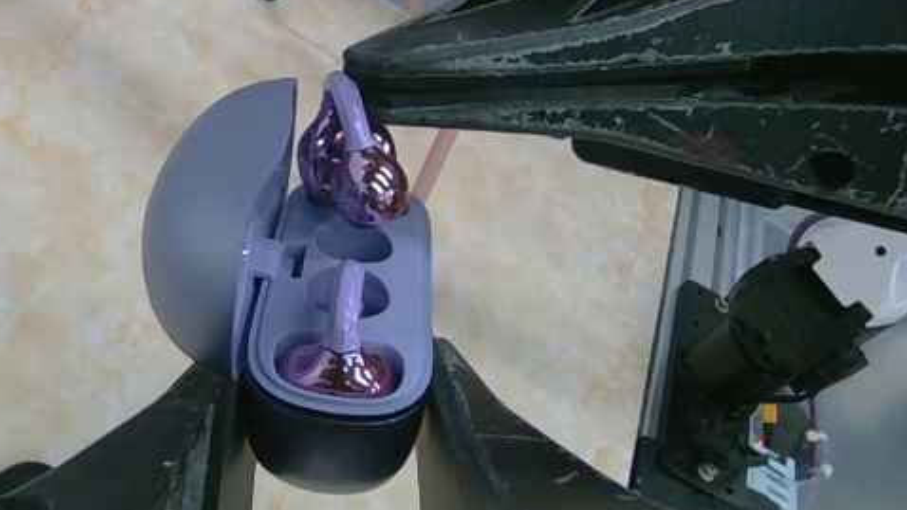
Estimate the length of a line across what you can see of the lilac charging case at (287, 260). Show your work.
Real span ≈ 5.9 cm
Edges: (190, 126), (416, 437)
Apparent span = √((416 - 190)² + (437 - 126)²) = 384 px
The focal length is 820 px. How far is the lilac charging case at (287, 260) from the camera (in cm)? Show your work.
Distance from the camera = focal length × real span / apparent span = 820 × 5.9 / 384 = 12.6 cm
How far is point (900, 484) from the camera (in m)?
0.652
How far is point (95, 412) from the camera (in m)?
0.459
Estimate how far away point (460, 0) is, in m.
0.151
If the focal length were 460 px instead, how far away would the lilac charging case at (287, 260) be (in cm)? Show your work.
Distance from the camera = focal length × real span / apparent span = 460 × 5.9 / 384 = 7.1 cm
